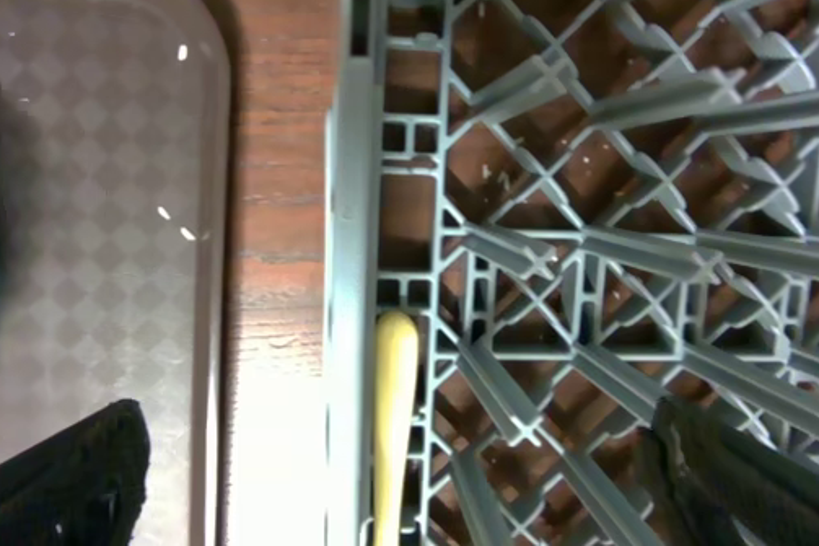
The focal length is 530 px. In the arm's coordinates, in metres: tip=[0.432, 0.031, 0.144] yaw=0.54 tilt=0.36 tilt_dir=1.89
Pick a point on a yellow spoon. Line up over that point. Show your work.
Yellow spoon: pixel (398, 331)
Where the gripper would land: (372, 362)
Gap right in the image ≈ 0.015 m
Gap up in the image ≈ -0.009 m (measured parallel to the ground, though from here the point appears above the landing spot)
Image right, in the arm's axes = (cos(yaw), sin(yaw)) = (cos(0.54), sin(0.54)) = (0.858, 0.514)
Image up, in the arm's axes = (-sin(yaw), cos(yaw)) = (-0.514, 0.858)
Move = gap right × image right + gap up × image up = 0.015 × (0.858, 0.514) + (-0.009) × (-0.514, 0.858) = (0.017, 0.000) m
Target = tip + move = (0.432, 0.031) + (0.017, 0.000) = (0.449, 0.031) m
Length of the move = √(0.017² + 0.000²) = 0.017 m
Lined up before the move (within 0.02 m)? 0.017 < 0.02, so yes
